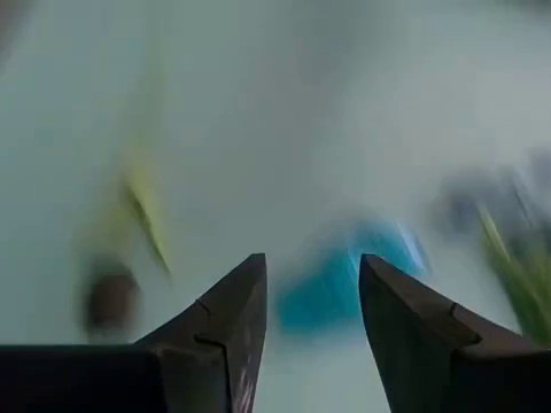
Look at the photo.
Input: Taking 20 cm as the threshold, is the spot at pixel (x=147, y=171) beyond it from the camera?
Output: Yes
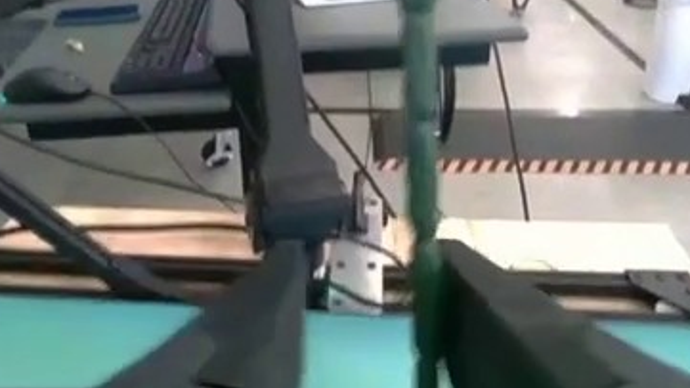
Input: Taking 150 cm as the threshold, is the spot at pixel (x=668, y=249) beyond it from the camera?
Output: No
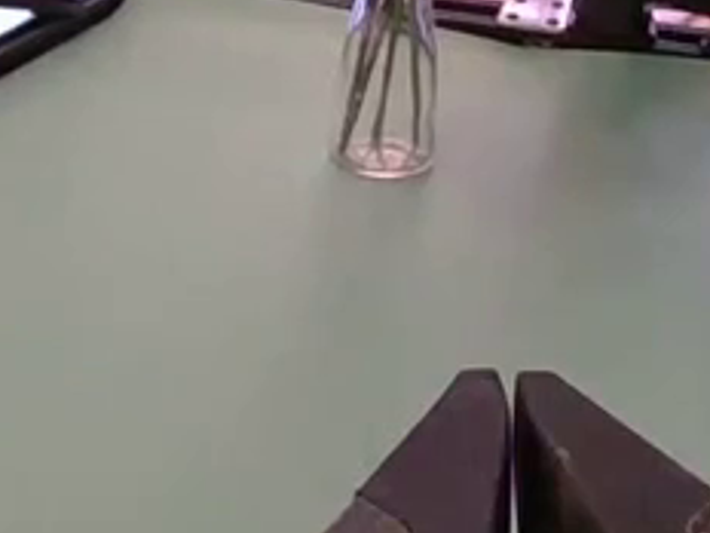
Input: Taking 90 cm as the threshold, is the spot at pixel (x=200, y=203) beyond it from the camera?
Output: No
